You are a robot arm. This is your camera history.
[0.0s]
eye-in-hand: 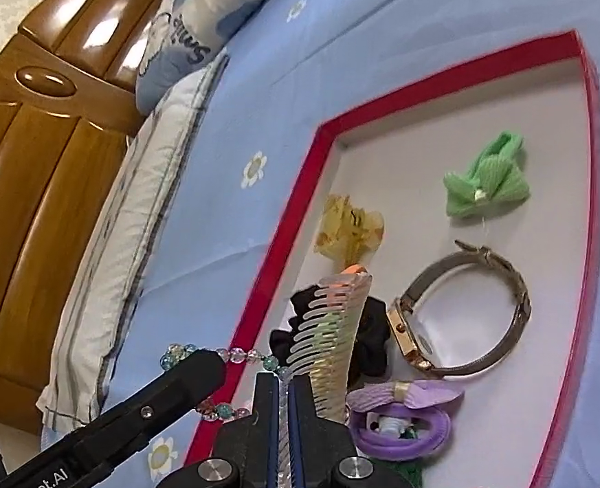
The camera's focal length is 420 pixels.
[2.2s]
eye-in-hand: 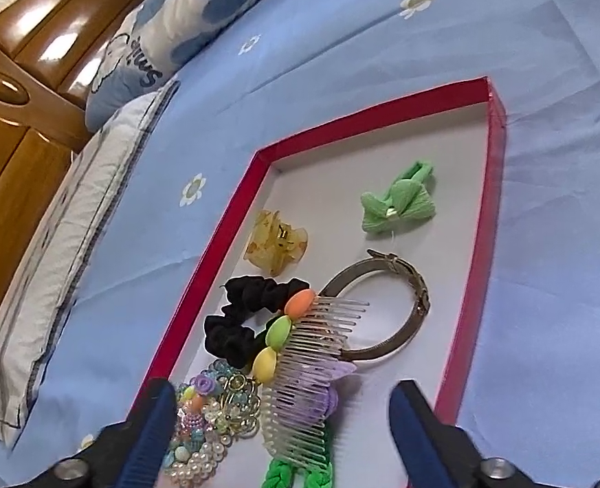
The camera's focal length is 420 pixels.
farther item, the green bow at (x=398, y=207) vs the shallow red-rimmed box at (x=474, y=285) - The green bow
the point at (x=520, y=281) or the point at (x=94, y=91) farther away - The point at (x=94, y=91)
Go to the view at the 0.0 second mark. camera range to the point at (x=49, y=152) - 95.0 centimeters
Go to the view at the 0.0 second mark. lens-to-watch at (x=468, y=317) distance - 17.4 centimeters
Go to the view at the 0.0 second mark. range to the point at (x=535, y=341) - 14.2 centimeters
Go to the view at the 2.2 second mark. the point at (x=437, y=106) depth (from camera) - 24.9 centimeters
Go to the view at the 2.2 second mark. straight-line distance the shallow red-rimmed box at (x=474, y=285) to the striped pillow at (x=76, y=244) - 64.6 centimeters
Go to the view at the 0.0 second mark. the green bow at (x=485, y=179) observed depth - 17.9 centimeters
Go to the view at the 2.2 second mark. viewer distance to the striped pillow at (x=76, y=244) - 63.5 centimeters
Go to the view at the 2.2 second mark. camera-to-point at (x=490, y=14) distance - 27.7 centimeters
